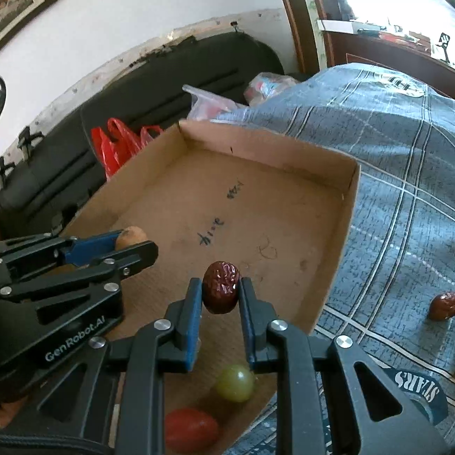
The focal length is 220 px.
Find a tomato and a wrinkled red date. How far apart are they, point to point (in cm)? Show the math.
Tomato: at (235, 381), depth ≈ 9.7 cm
Wrinkled red date: at (220, 296), depth ≈ 11.5 cm
Gap across the image ≈ 4.8 cm
Depth gap = 11.5 − 9.7 = 1.8 cm
Straight-line distance = √(gap across the image² + depth gap²) = √(4.8² + 1.8²) = 5.1 cm
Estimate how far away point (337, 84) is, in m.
0.290
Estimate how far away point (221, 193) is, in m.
0.197
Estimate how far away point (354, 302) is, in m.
0.118
